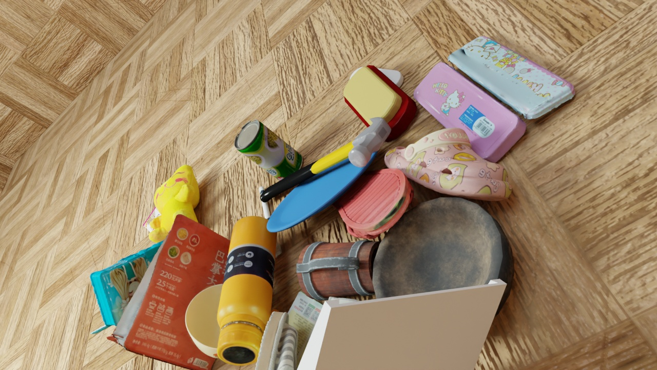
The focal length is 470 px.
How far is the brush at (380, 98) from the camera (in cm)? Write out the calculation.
Edges: (352, 75), (407, 129)
Real size across the line of sight ≈ 13.2 cm
Apparent size = √((407 - 352)² + (129 - 75)²) = 77 px
Depth = focal length × real size / apparent size = 470 × 13.2 / 77 = 80.6 cm
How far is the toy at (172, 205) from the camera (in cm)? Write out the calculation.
Edges: (188, 165), (153, 242)
Real size across the line of sight ≈ 18.8 cm
Apparent size = √((188 - 153)² + (242 - 165)²) = 85 px
Depth = focal length × real size / apparent size = 470 × 18.8 / 85 = 104.0 cm
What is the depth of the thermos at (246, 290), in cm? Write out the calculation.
Edges: (261, 217), (234, 365)
Real size across the line of sight ≈ 22.7 cm
Apparent size = √((261 - 234)² + (365 - 217)²) = 150 px
Depth = focal length × real size / apparent size = 470 × 22.7 / 150 = 71.1 cm
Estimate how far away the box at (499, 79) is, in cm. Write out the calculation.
Edges: (434, 66), (515, 142)
Real size across the line of sight ≈ 16.0 cm
Apparent size = √((515 - 434)² + (142 - 66)²) = 111 px
Depth = focal length × real size / apparent size = 470 × 16.0 / 111 = 67.7 cm
